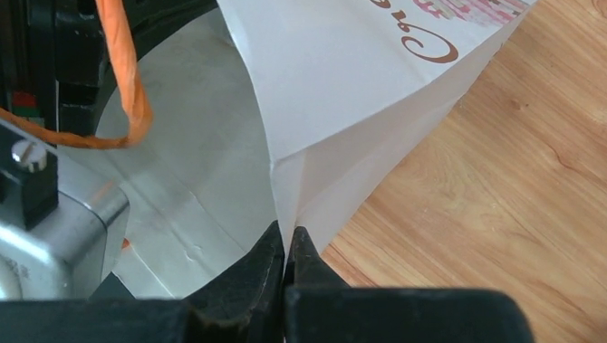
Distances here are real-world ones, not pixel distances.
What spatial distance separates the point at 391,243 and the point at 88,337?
32.9cm

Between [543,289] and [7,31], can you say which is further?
[543,289]

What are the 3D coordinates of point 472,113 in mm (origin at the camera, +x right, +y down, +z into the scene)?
(142, -48, 326)

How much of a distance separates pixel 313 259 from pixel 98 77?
8.2 cm

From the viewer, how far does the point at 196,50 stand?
23.9 centimetres

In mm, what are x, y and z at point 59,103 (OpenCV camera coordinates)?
(-73, -20, 116)

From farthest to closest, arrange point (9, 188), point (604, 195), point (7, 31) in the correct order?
point (604, 195), point (7, 31), point (9, 188)

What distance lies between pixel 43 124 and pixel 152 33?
5.8cm

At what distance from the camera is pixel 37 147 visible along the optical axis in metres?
0.072

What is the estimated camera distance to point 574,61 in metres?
0.309

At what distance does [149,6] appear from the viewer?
142 millimetres

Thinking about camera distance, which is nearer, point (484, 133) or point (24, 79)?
point (24, 79)

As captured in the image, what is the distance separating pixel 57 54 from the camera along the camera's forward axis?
0.345 feet

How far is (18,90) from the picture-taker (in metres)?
0.111

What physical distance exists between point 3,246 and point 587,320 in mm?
392

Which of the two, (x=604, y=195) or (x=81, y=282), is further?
(x=604, y=195)

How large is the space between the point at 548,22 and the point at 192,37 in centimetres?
27.7

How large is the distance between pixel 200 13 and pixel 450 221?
25.8 centimetres

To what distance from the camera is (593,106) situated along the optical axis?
1.007 feet

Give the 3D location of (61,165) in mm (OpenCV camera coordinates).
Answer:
(-52, -1, 83)

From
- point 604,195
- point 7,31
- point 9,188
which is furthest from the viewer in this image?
point 604,195

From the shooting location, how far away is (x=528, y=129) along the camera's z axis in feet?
1.041

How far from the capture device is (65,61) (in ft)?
0.352
